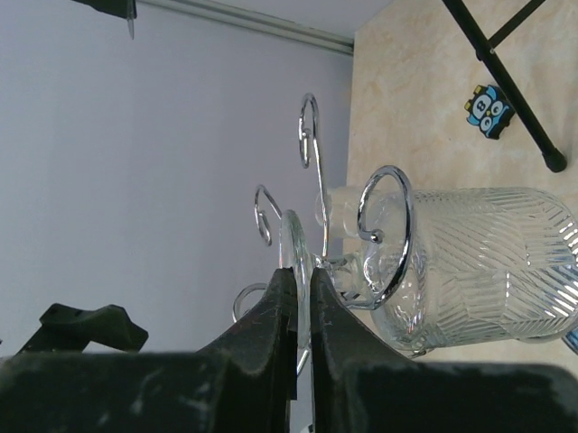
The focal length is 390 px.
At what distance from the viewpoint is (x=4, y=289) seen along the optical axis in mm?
714

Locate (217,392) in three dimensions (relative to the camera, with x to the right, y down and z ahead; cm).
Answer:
(-0.6, 1.5, 3.2)

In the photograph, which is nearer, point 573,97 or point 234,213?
point 573,97

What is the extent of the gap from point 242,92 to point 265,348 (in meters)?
0.843

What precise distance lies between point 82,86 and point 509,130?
733 mm

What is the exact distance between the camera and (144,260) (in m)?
0.793

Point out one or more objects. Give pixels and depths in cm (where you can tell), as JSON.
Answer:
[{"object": "wine glass", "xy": [482, 262]}, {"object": "little blue cartoon sticker", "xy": [487, 110], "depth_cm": 49.0}]

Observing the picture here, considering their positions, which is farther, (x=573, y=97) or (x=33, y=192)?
(x=33, y=192)

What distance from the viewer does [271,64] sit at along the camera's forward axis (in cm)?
88.0

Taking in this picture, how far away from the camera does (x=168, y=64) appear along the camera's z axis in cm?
80.5

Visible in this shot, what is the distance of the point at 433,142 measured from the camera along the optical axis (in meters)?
0.611

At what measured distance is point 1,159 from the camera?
0.711 metres

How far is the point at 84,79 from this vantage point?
75.4 cm

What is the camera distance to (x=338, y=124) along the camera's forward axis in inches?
36.97

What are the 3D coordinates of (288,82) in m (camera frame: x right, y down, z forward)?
(0.001, -0.306, 0.895)

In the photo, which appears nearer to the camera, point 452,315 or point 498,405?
point 498,405

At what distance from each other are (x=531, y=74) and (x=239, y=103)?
0.573 m

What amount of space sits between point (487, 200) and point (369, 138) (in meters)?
0.674
